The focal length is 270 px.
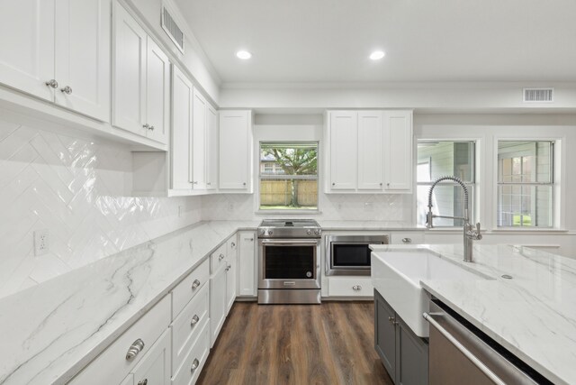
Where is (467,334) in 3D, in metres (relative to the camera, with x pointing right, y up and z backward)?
(0.65, -0.51, -0.97)

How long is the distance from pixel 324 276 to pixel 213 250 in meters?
1.63

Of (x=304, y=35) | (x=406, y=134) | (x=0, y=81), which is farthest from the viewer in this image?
(x=406, y=134)

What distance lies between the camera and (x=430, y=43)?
8.40ft

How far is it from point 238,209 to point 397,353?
8.83 feet

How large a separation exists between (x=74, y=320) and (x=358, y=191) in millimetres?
3140

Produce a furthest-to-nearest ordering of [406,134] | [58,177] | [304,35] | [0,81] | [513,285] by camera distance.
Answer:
[406,134]
[304,35]
[58,177]
[513,285]
[0,81]

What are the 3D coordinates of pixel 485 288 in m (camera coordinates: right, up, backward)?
(0.85, -0.41, -1.16)

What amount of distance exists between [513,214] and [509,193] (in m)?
0.31

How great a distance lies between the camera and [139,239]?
2.15 metres

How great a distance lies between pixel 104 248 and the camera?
1.77 metres

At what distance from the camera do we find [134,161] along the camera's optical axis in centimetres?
206

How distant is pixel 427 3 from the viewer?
2.02 meters

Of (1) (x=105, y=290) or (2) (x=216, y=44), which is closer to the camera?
(1) (x=105, y=290)

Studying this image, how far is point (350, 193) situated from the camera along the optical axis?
3.58 metres

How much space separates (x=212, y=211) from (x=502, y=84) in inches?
164

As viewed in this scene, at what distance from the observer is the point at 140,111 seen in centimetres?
166

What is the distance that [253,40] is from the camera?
8.20 ft

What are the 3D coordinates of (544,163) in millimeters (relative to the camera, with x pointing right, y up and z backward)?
(3699, 416, -3881)

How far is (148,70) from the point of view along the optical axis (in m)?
1.76

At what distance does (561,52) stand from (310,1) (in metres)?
2.70

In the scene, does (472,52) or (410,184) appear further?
(410,184)

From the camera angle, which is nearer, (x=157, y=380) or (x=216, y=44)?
(x=157, y=380)
